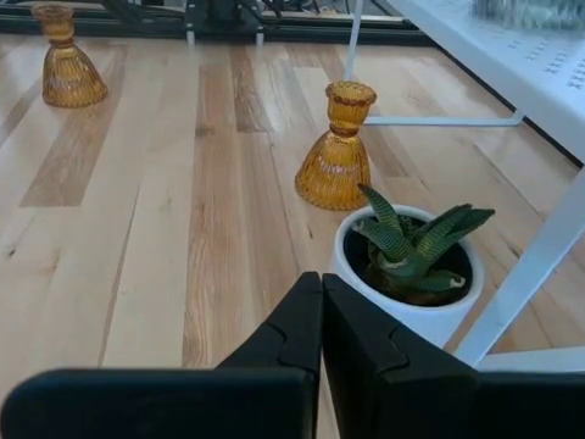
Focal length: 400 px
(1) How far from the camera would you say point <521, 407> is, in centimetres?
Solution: 3.6 centimetres
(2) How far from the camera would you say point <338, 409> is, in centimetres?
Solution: 8.3 centimetres
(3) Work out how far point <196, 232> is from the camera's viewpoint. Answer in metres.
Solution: 0.297 metres
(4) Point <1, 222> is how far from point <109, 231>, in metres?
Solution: 0.080 metres
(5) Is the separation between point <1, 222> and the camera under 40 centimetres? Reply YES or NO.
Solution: YES
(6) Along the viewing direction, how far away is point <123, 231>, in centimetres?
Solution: 29.1 centimetres
